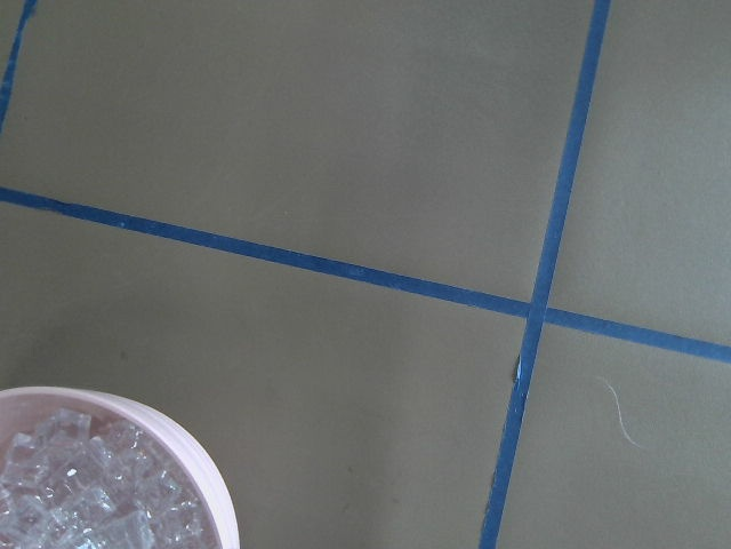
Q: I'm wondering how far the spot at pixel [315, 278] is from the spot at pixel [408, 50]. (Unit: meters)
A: Around 0.17 meters, point to point.
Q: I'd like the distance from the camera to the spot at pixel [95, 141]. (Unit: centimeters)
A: Its depth is about 38 centimeters.
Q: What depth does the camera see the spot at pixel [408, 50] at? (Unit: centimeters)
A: Maybe 36 centimeters.
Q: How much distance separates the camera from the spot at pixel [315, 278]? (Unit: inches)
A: Approximately 14 inches.
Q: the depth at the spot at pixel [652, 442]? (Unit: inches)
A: The camera is 13 inches from the spot at pixel [652, 442].
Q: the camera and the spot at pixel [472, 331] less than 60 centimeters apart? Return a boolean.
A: true
